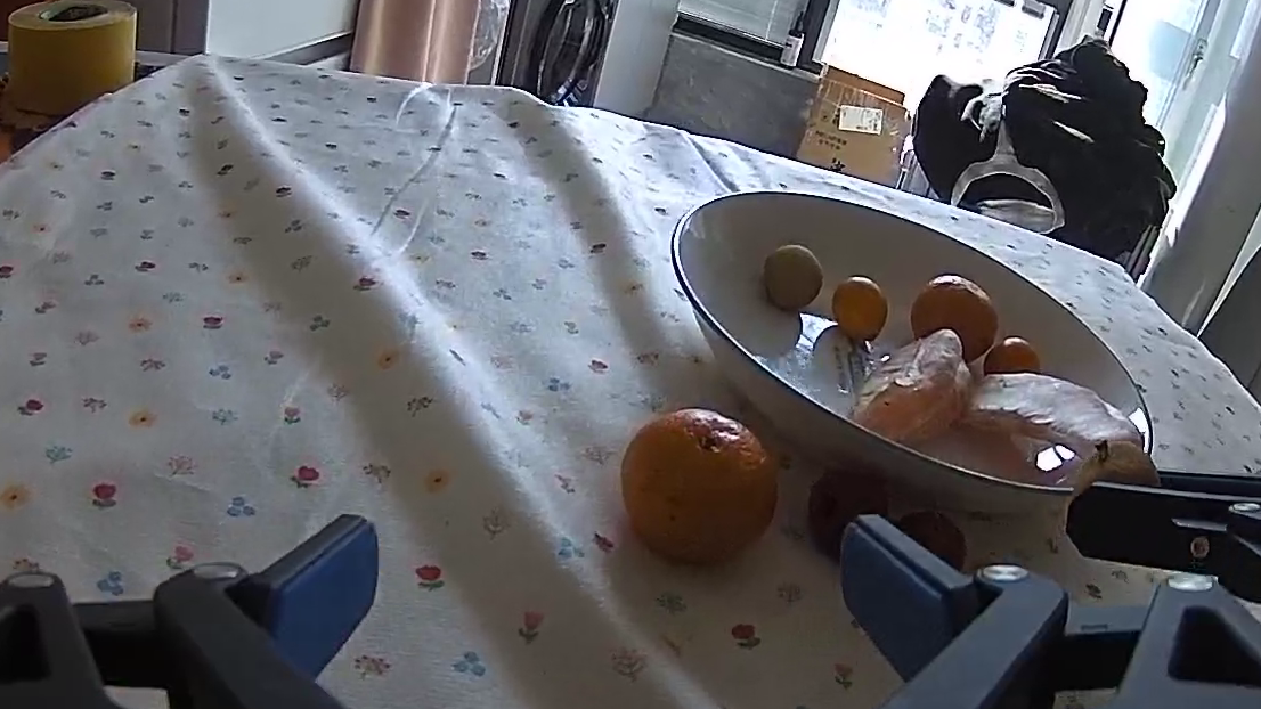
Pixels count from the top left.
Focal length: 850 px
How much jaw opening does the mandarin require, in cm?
4.3 cm, roughly.

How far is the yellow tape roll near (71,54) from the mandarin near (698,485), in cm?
I'd say 40.1 cm.

